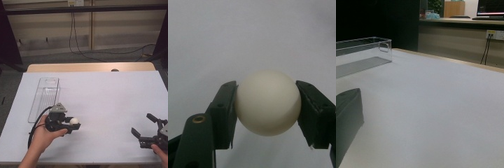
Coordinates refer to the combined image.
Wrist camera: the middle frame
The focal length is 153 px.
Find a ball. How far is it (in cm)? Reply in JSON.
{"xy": [267, 101], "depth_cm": 7.0}
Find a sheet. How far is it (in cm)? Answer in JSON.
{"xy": [190, 52], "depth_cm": 19.7}
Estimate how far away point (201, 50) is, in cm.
20.3
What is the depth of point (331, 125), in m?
0.06
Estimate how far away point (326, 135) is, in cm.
6.4
